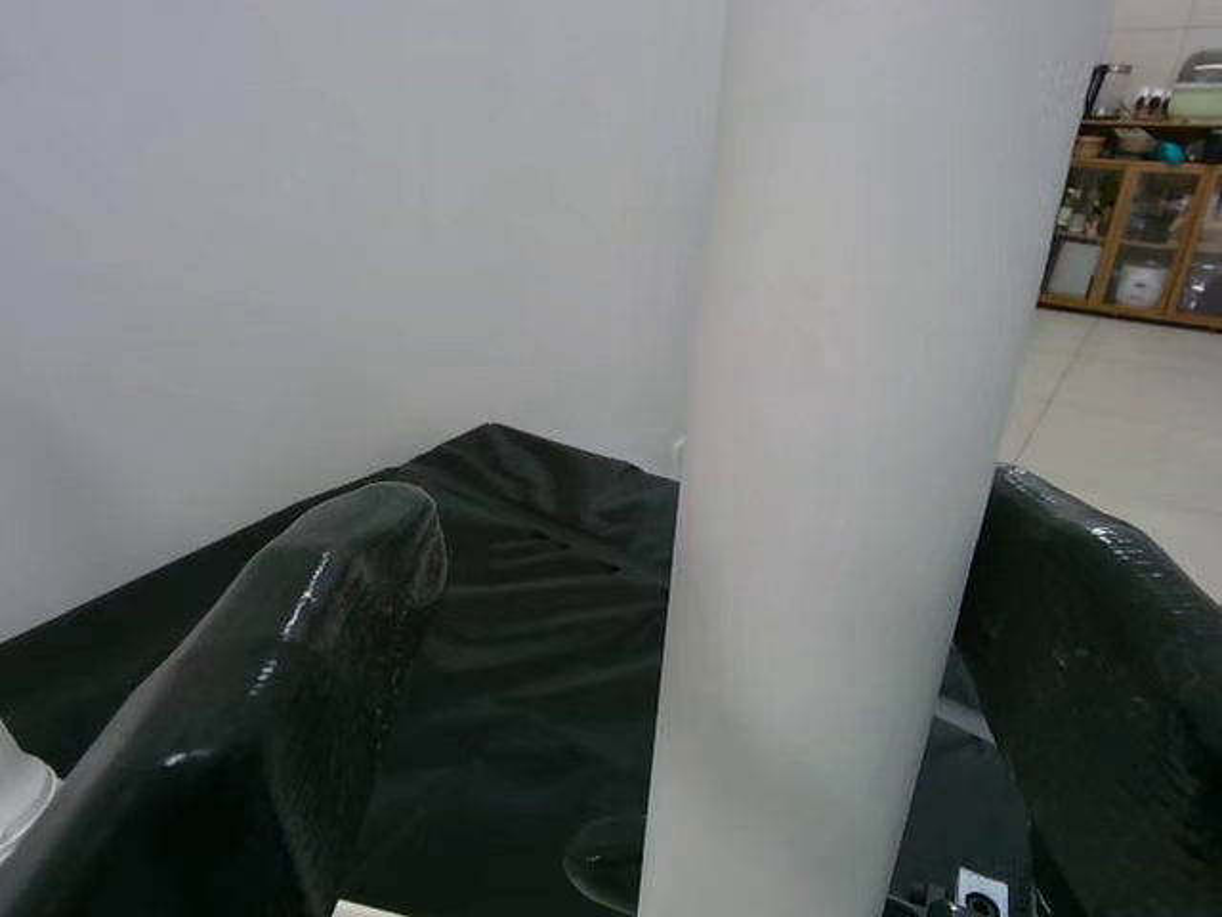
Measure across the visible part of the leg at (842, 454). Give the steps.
Physical size ≈ 3.1 cm
Edge pixels: (686, 439), (994, 470)
Size in the image = √((994 - 686)² + (470 - 439)²) = 310 px
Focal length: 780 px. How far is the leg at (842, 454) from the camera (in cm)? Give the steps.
Depth = focal length × physical size / size in the image = 780 × 3.1 / 310 = 7.8 cm
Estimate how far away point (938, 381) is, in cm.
6.9
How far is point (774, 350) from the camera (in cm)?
7.2
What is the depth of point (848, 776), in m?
0.08
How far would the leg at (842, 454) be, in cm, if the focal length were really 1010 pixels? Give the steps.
Depth = focal length × physical size / size in the image = 1010 × 3.1 / 310 = 10.1 cm
